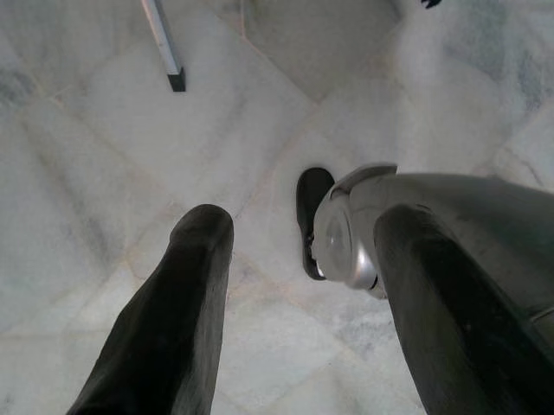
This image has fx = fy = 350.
Input: does the camera sit more than 100 centimetres from the spot at pixel x=195, y=56
Reply YES or NO.
Output: NO
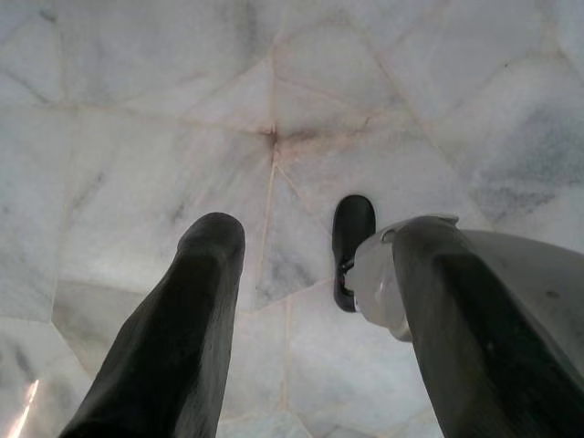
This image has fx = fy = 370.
Input: does the camera sit more than 30 centimetres from the spot at pixel x=255, y=225
Reply YES or NO.
Output: YES
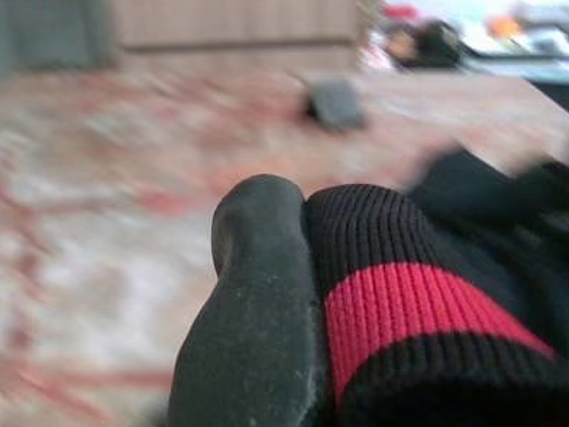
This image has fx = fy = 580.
Input: does the camera sit more than 90 centimetres from the spot at pixel x=494, y=184
Reply YES or NO.
Output: NO
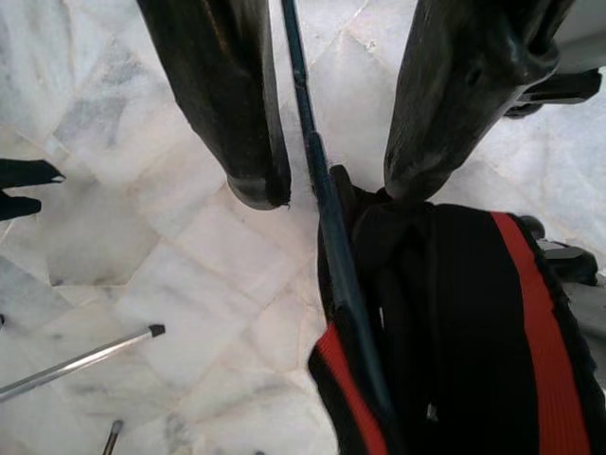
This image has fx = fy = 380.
Input: does the camera sit more than 17 centimetres from the spot at pixel x=579, y=257
Reply YES or NO.
Output: YES
